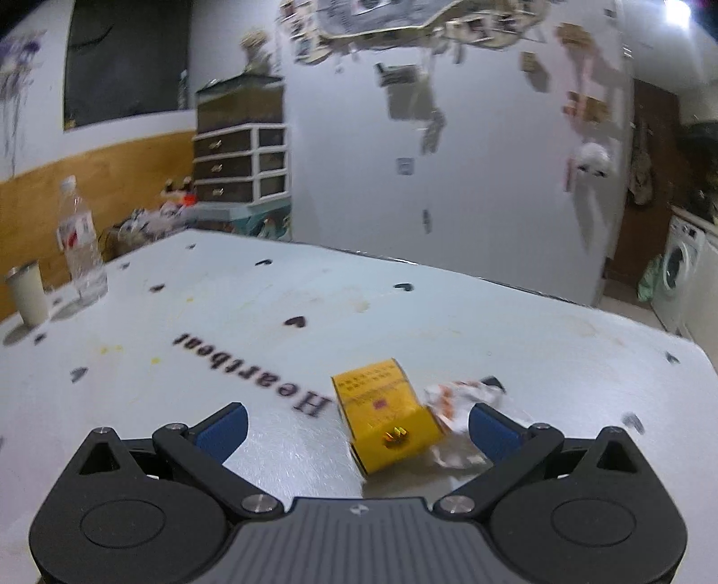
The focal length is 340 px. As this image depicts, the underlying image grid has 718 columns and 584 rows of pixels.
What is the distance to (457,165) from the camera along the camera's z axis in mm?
905

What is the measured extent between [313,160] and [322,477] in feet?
3.841

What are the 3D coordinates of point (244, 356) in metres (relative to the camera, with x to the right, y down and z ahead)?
(-0.122, 0.029, 0.344)

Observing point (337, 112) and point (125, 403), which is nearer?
point (125, 403)

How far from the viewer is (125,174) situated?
3.381 ft

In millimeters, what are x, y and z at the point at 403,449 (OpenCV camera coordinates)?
(28, 75, 201)

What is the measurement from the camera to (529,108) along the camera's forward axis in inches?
27.77

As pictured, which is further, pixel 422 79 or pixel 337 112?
pixel 337 112

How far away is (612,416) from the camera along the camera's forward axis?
0.829 feet

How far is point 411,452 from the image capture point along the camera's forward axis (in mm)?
203

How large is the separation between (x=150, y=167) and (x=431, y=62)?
118.5 centimetres

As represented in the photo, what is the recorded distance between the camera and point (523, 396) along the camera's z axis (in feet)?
0.946

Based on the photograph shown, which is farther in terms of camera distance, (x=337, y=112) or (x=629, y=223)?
(x=629, y=223)

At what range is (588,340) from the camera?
0.365 m

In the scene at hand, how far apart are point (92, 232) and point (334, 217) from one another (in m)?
0.894

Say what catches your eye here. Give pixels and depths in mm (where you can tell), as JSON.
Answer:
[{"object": "white table", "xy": [539, 351], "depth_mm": 349}, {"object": "small yellow box", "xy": [387, 427], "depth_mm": 206}, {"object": "clear plastic bottle", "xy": [81, 243]}, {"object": "pale cup", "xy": [27, 294]}, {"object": "crumpled clear wrapper", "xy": [462, 398]}]

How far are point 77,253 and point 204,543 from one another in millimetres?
608

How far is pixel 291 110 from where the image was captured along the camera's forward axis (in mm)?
1058
